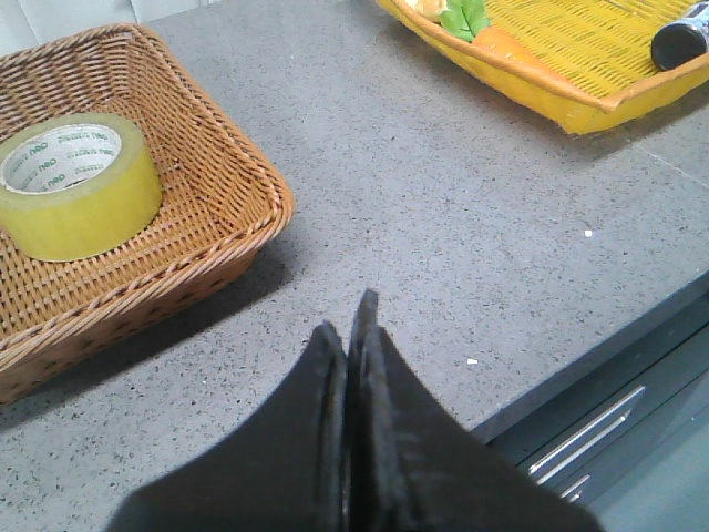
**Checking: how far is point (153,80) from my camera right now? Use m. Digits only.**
0.482

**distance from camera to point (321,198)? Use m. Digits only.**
0.431

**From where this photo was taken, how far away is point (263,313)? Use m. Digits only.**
0.356

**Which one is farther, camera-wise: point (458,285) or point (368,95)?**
point (368,95)

